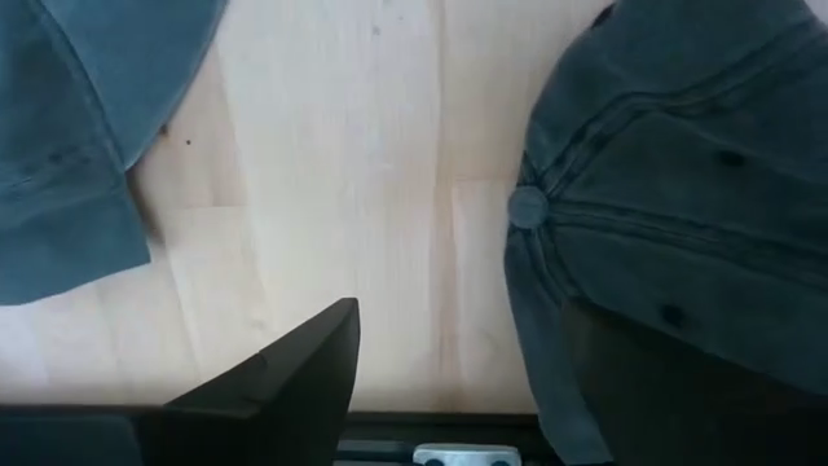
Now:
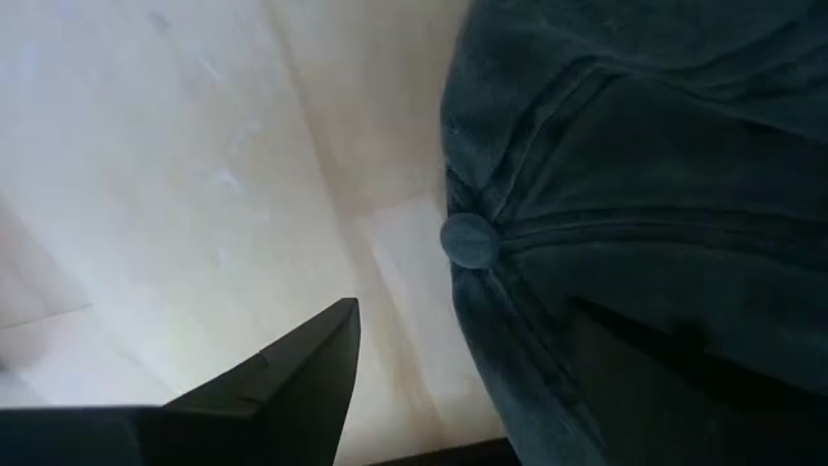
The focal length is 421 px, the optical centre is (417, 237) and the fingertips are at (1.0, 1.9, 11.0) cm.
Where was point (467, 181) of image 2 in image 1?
[535, 164]
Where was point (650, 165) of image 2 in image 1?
[660, 184]
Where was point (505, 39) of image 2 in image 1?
[581, 71]
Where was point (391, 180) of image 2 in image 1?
[482, 162]
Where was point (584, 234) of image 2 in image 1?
[604, 224]
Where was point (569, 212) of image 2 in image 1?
[598, 205]
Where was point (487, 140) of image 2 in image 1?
[554, 137]
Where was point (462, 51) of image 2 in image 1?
[555, 73]
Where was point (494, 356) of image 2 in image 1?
[527, 295]
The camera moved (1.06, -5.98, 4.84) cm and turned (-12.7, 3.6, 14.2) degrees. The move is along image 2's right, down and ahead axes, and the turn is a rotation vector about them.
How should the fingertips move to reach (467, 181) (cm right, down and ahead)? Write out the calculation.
Same point in image 1: (535, 164)
Lens distortion: small
Corrected for the turn = (535, 164) rotated by (12.7, -3.6, -14.2) degrees = (480, 39)
Disparity in y = 39 - 181 = -142 px
Pixels from centre = 39 - 237 = -198 px
Depth = (focal length * move down - pixels from centre * move ahead) / disparity = (421 * (-5.98) - (-198) * 4.84) / (-142) = (-2517.58 - (-958.32)) / (-142) = -1559.26 / (-142) = 11.0 cm
Right of the camera = (x - centre x) * depth / focal length = (467 - 417) * 11.0 / 421 = 1.3 cm
Down from the camera = (y - centre y) * depth / focal length = (181 - 237) * 11.0 / 421 = -1.5 cm
From the fingertips = (right, down, depth) - fingertips = (1.3, -1.5, 11.0) - (1.0, 1.9, 11.0) = (0.3, -3.4, 0.0) cm
If I closed now, would that point be between the fingertips? no
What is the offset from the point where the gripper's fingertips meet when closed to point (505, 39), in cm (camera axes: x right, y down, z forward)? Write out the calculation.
Same point in image 1: (581, 71)
Lens distortion: small
Corrected for the turn = (581, 71) rotated by (12.7, -3.6, -14.2) degrees = (508, -82)
Disparity in y = -82 - 39 = -121 px
Pixels from centre = -82 - 237 = -319 px
Depth = (focal length * move down - pixels from centre * move ahead) / disparity = (421 * (-5.98) - (-319) * 4.84) / (-121) = (-2517.58 - (-1543.96)) / (-121) = -973.62 / (-121) = 8.0 cm
Right of the camera = (x - centre x) * depth / focal length = (505 - 417) * 8.0 / 421 = 1.7 cm
Down from the camera = (y - centre y) * depth / focal length = (39 - 237) * 8.0 / 421 = -3.8 cm
From the fingertips = (right, down, depth) - fingertips = (1.7, -3.8, 8.0) - (1.0, 1.9, 11.0) = (0.7, -5.7, -3.0) cm
If I closed now, would that point be between the fingertips? no
